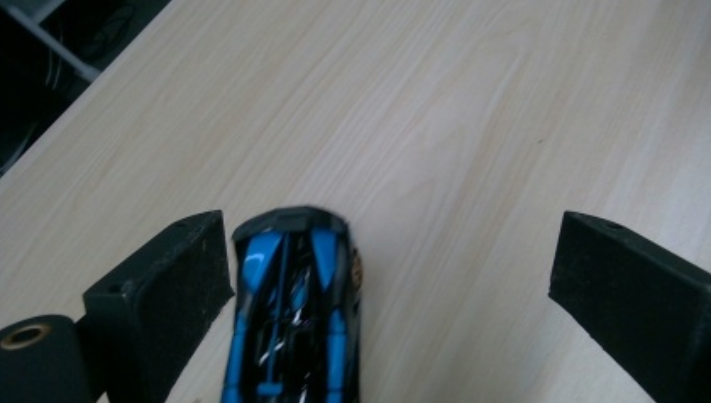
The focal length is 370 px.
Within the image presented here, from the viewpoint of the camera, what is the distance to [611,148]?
0.664 ft

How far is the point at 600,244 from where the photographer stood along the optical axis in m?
0.08

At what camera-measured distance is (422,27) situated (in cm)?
28.3

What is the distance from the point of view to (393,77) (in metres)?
0.27

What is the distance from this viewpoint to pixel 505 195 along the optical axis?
20.8 centimetres

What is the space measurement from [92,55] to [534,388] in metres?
2.08

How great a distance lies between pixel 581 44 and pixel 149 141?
1.109ft

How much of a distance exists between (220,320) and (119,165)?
0.18m

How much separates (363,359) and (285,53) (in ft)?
0.83

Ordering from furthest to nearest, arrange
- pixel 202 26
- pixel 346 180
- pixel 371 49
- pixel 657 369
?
pixel 202 26 > pixel 371 49 > pixel 346 180 > pixel 657 369

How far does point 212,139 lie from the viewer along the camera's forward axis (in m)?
0.29

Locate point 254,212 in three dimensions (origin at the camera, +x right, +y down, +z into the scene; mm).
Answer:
(-69, 8, 252)

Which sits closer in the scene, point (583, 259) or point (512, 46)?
point (583, 259)

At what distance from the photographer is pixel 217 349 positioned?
21.8cm

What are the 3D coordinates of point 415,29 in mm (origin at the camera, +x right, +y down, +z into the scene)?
(47, -133, 284)

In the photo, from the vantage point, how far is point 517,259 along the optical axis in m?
0.19

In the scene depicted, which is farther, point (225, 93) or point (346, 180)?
point (225, 93)

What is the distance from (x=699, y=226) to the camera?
17.5 cm

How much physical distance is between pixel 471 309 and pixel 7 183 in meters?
0.43

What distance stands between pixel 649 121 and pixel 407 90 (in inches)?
5.68

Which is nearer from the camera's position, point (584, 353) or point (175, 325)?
point (175, 325)

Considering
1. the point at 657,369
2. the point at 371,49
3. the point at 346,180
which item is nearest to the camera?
the point at 657,369

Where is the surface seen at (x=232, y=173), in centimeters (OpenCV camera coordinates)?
(-9.1, -2.1, 27.3)
